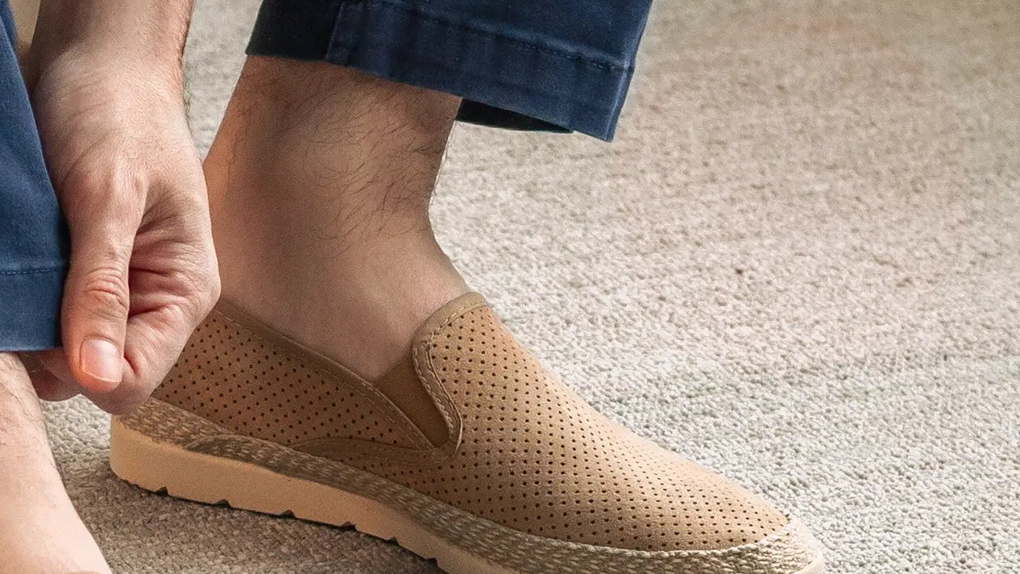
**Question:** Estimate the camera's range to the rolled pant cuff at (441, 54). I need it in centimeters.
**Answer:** about 116.5 cm

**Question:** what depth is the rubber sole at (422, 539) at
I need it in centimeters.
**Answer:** about 119.1 cm

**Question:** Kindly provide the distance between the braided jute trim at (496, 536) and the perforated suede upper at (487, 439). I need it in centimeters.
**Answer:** about 3.7 cm

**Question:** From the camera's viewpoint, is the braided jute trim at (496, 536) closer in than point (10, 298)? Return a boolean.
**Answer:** false

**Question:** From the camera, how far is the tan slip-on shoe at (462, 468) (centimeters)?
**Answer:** about 117.8 cm

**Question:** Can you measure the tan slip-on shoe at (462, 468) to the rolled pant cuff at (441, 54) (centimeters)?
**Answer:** about 15.8 cm

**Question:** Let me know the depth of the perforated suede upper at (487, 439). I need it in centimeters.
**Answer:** about 117.5 cm

